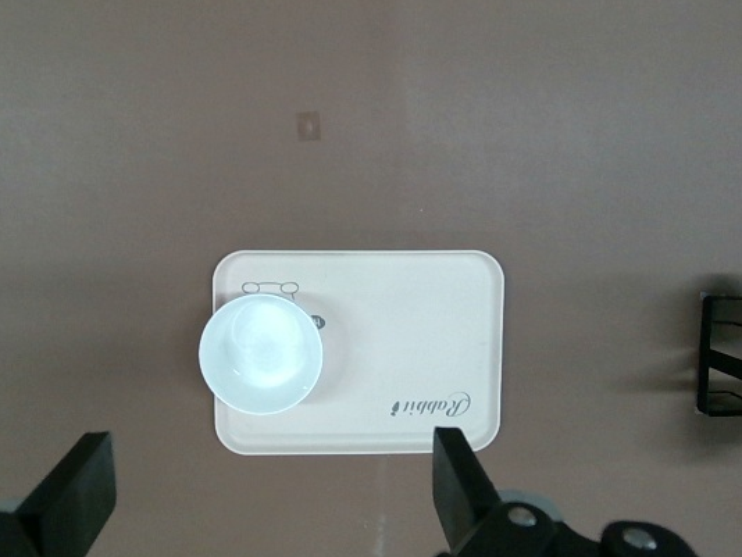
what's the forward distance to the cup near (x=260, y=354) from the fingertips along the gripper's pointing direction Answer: 38.7 cm.
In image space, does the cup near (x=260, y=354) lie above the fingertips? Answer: Yes.
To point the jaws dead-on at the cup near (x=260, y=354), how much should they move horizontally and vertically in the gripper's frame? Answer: Left 4.2 cm, down 9.5 cm.
